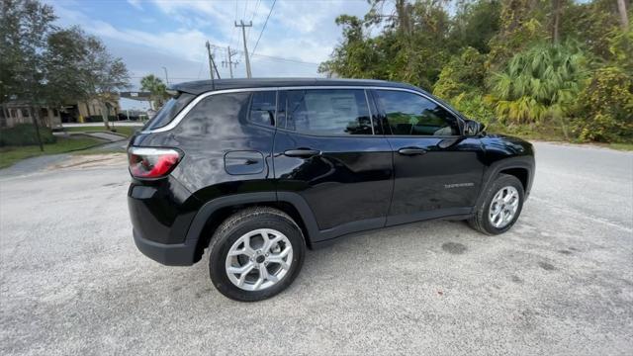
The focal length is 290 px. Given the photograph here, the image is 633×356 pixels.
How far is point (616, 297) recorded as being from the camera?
227cm

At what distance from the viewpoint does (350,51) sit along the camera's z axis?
19266 mm

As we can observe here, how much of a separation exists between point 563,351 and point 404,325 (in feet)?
3.15

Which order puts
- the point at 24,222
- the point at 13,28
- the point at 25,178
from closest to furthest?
the point at 24,222 < the point at 25,178 < the point at 13,28

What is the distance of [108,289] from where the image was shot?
2525 millimetres

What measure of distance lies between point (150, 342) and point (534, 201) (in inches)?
204

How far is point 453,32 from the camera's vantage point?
2109 centimetres

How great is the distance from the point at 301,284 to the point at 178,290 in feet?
3.47

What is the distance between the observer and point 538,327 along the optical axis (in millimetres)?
2000

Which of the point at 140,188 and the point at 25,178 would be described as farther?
the point at 25,178

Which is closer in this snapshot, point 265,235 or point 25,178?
point 265,235

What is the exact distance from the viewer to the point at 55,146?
1612cm

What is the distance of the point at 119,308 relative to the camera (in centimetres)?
228

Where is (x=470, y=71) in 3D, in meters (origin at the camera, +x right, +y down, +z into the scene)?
(8.09, -5.60, 15.13)

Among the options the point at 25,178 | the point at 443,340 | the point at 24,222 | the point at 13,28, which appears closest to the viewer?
the point at 443,340

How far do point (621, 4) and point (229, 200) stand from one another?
16763 mm

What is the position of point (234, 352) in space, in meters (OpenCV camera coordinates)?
(-0.53, 1.13, 1.86)

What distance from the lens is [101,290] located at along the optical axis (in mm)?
2512

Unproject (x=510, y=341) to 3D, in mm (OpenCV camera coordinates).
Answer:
(1281, 1079, 1896)

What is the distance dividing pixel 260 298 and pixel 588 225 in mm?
4009

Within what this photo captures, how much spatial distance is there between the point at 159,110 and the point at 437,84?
16.2 metres

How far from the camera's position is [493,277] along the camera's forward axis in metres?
2.56
